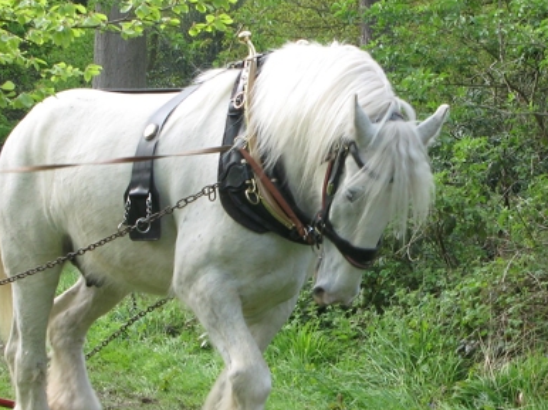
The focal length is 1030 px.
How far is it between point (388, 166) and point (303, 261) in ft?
2.42

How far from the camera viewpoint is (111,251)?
4752mm

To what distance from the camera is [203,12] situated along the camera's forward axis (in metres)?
6.40

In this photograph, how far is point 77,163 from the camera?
485 centimetres

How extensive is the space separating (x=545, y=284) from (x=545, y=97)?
5.28 ft

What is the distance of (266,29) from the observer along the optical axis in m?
13.3

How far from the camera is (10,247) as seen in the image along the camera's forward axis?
17.2 feet

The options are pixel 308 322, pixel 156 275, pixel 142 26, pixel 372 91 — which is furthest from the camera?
pixel 308 322

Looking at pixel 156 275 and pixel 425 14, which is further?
pixel 425 14

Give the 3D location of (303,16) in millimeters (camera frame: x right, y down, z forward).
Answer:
(555, -3605, 19402)

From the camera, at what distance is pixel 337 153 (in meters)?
3.81

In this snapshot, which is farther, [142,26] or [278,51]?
[142,26]

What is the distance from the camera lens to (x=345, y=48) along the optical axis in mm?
4250

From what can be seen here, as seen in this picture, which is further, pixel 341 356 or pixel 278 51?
pixel 341 356

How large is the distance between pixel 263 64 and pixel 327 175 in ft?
2.71

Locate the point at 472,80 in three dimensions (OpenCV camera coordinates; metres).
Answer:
(1.52, -0.96, 7.77)

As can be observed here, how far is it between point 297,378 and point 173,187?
281 centimetres

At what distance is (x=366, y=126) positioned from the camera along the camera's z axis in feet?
12.1

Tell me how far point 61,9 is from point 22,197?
1.19 m

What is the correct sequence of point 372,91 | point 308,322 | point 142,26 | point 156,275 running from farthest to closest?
point 308,322, point 142,26, point 156,275, point 372,91

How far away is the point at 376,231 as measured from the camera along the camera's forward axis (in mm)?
3758

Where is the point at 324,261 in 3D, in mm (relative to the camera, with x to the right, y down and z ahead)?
(189, 211, 3851)

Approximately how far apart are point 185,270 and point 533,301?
2.83 m
